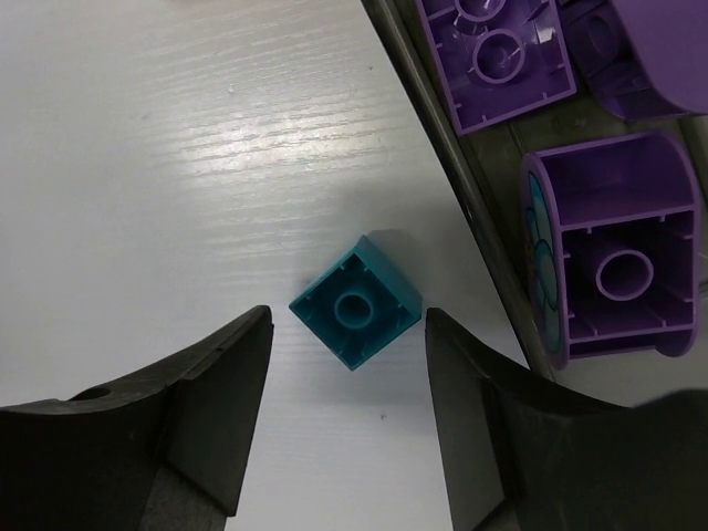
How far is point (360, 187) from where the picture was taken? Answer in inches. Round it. 6in
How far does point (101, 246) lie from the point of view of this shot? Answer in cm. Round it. 17cm
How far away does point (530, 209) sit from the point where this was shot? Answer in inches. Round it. 5in
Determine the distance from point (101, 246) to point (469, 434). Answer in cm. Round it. 16cm
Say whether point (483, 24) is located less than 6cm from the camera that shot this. No
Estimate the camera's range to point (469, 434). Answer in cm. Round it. 9cm
